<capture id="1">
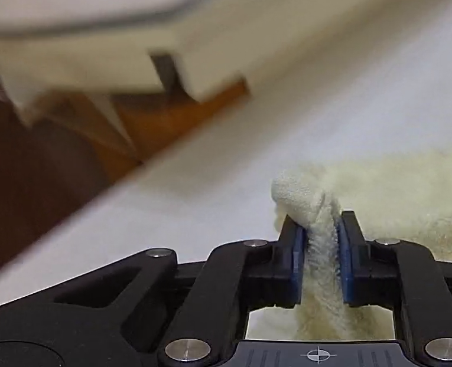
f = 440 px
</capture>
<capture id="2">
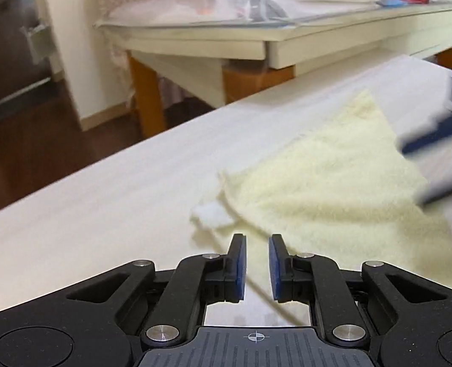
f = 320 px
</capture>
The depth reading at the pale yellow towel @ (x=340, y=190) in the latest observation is 241 mm.
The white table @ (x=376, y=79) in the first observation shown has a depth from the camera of 279 mm.
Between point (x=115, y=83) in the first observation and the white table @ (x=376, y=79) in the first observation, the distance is 174 mm.
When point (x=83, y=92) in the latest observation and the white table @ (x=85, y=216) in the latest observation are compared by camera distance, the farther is point (x=83, y=92) in the latest observation.
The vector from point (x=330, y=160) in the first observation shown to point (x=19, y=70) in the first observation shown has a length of 258 mm.
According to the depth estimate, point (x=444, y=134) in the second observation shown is 134 mm from the camera.
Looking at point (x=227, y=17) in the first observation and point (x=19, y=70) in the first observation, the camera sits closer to point (x=227, y=17) in the first observation.
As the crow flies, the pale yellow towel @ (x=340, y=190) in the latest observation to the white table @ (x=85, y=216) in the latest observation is 218 mm.
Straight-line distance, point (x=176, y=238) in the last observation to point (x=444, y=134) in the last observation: 191 mm.
